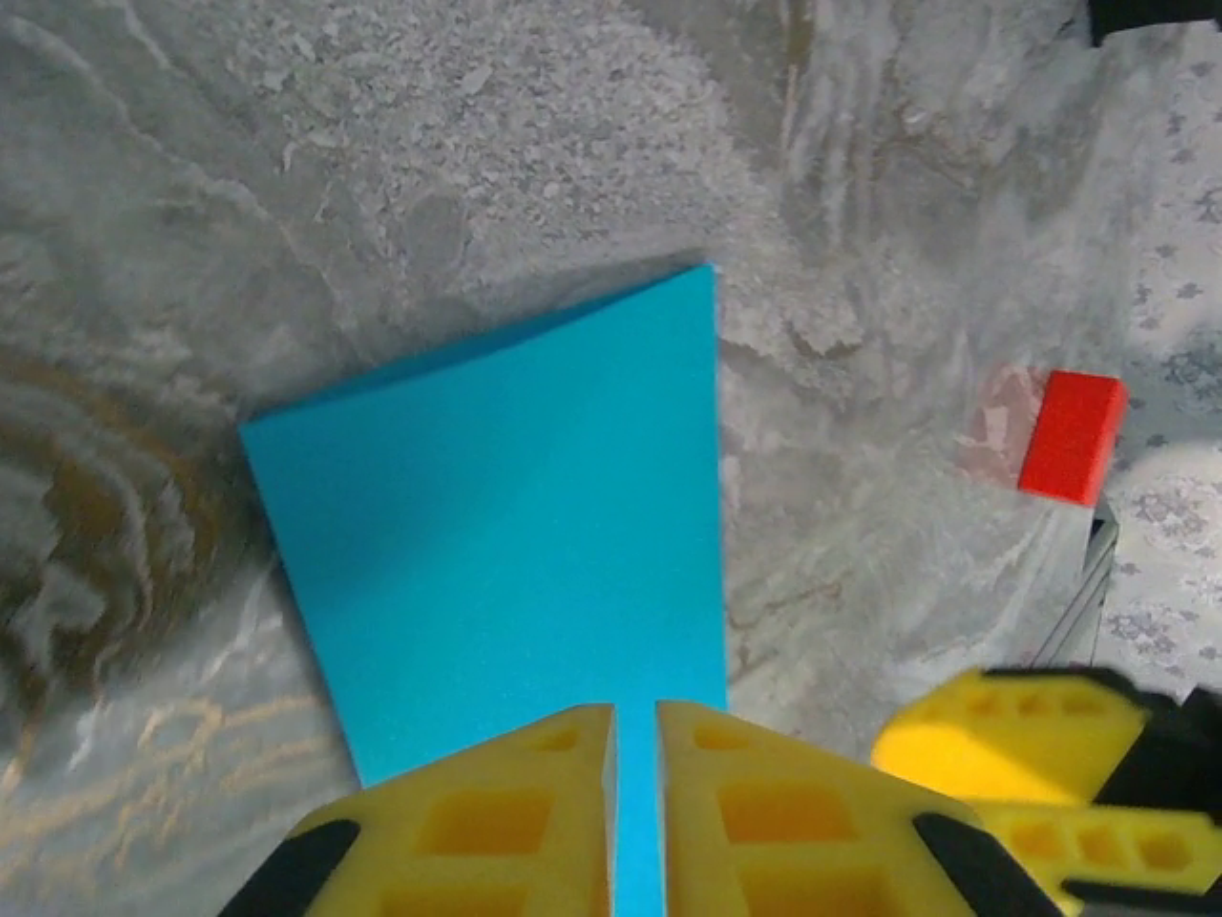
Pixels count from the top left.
farther of the paper and the red block:
the red block
longest extent of the red block:
0.06 metres
